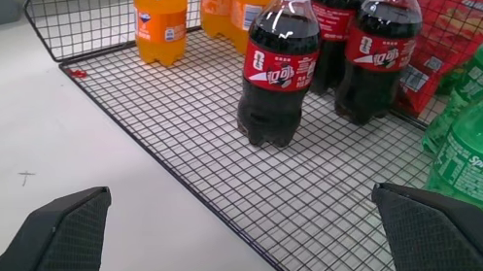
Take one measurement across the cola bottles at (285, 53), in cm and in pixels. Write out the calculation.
Physical size ~ 5.8 cm
Opposite edges: (246, 48), (317, 57)
Size in the image = sqrt((317 - 246)**2 + (57 - 48)**2) = 72 px
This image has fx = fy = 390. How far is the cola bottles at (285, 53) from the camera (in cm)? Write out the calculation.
Distance from the camera = focal length * physical size / size in the image = 390 * 5.8 / 72 = 31.4 cm
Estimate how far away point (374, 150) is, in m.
0.378
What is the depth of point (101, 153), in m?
0.339
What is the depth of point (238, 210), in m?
0.302
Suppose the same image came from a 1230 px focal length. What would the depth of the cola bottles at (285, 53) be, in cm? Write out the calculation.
Distance from the camera = focal length * physical size / size in the image = 1230 * 5.8 / 72 = 99.1 cm
